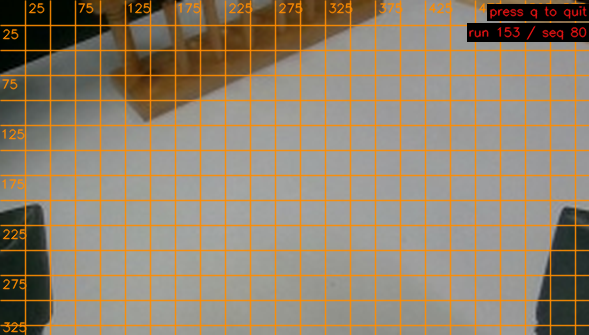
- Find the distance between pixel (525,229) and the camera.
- 10.7 inches
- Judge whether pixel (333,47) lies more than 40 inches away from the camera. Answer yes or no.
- no
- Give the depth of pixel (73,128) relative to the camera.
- 14.9 inches
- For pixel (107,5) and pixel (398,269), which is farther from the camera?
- pixel (107,5)
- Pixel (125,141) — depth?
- 14.1 inches
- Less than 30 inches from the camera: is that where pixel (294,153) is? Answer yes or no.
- yes
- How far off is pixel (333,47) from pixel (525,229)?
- 8.9 inches
